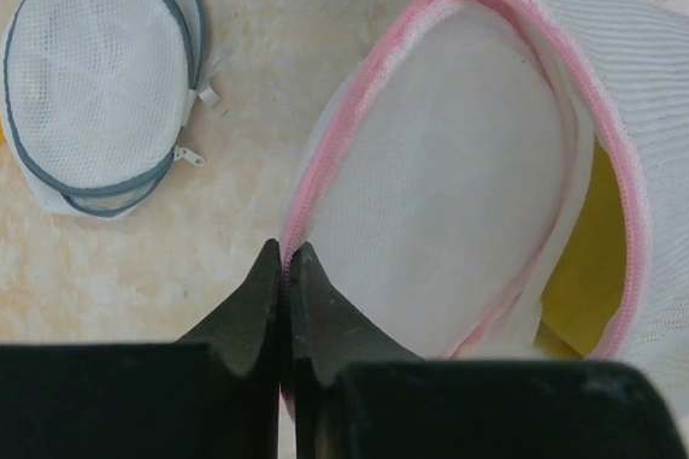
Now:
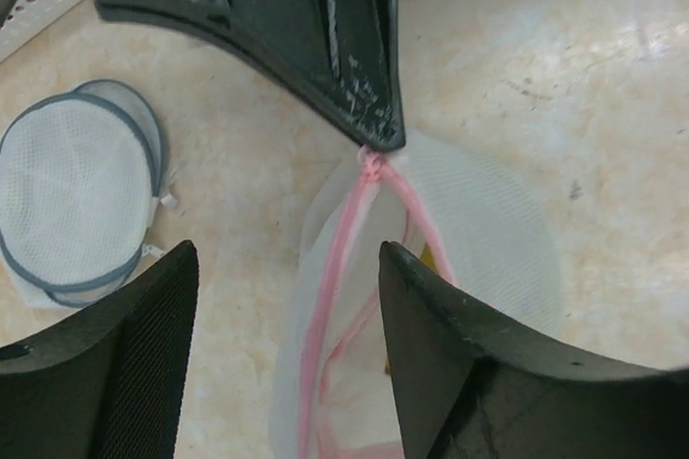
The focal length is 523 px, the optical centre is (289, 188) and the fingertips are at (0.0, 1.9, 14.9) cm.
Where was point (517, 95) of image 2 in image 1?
out of view
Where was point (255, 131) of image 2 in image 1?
[319, 13]
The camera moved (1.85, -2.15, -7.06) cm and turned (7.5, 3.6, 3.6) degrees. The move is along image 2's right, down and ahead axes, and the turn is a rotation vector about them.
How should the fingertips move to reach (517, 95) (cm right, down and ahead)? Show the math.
Match in image 1: out of view, so can't triangulate
Estimated depth ≈ 33.0 cm
Right of the camera = (x − centre x) × depth ÷ focal length = (517 − 289) × 33.0 ÷ 523 = 14.4 cm
Down from the camera = (y − centre y) × depth ÷ focal length = (95 − 188) × 33.0 ÷ 523 = -5.9 cm
Offset = (right, down, depth) − fingertips = (14.4, -5.9, 33.0) − (0.0, 1.9, 14.9) = (14.4, -7.8, 18.1) cm
Would the fingertips close on that exact spot? no
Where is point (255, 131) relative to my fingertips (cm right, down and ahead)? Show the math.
Match in image 1: (319, 13)
Lens distortion: small
With the camera's turn undone = (319, 13) rotated by (-7.5, -3.6, -3.6) degrees = (277, 86)
Disparity in y = 86 − 131 = -45 px
Pixels from centre = 86 − 188 = -102 px
Depth = (focal length × move down − pixels from centre × move ahead) ÷ disparity = (523 × (-2.15) − (-102) × (-7.06)) ÷ (-45) = (-1124.45 − 720.12) ÷ (-45) = -1844.57 ÷ (-45) = 41.0 cm
Right of the camera = (x − centre x) × depth ÷ focal length = (255 − 289) × 41.0 ÷ 523 = -2.7 cm
Down from the camera = (y − centre y) × depth ÷ focal length = (131 − 188) × 41.0 ÷ 523 = -4.5 cm
Offset = (right, down, depth) − fingertips = (-2.7, -4.5, 41.0) − (0.0, 1.9, 14.9) = (-2.7, -6.4, 26.1) cm
Would the fingertips close on that exact spot? no
